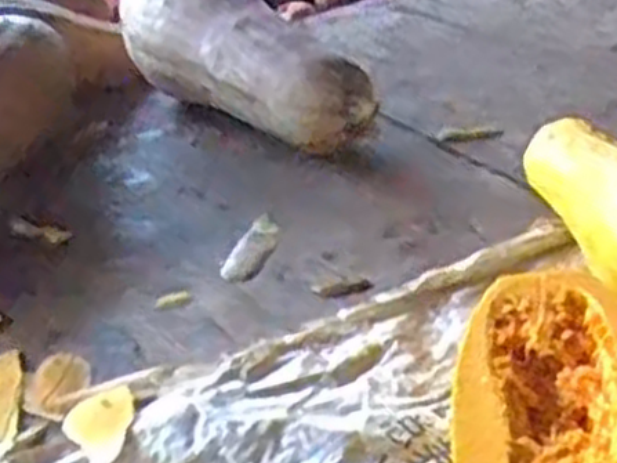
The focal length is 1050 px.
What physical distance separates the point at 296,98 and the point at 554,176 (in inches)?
10.16

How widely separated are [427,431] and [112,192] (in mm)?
455

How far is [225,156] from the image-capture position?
3.204ft

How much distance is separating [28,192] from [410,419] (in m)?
0.491

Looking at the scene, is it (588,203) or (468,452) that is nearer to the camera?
(468,452)

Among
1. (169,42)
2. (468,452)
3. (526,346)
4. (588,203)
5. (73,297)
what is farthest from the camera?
(169,42)

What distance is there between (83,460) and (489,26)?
0.751 m

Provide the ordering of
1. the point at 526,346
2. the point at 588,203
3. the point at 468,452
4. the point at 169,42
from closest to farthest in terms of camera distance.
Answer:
the point at 468,452
the point at 526,346
the point at 588,203
the point at 169,42

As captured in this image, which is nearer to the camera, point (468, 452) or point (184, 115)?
point (468, 452)

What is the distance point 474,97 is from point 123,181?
0.351 metres

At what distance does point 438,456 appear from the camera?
602mm

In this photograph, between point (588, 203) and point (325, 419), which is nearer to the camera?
point (325, 419)

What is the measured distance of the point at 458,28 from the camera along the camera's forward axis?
3.897 feet

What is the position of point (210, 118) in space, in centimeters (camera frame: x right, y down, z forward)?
(-9.6, -11.1, 104.9)

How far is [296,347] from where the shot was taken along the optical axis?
0.701 meters

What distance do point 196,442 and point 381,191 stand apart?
1.086 feet

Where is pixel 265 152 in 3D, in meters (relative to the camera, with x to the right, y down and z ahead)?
(-0.039, -0.072, 0.973)

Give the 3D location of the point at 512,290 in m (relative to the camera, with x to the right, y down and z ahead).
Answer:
(0.126, 0.037, 0.645)

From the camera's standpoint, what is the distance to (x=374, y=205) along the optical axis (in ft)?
2.852

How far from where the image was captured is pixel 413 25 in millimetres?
1227

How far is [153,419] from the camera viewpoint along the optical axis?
0.652 meters

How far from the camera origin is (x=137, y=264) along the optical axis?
844 mm

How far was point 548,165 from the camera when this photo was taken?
801mm
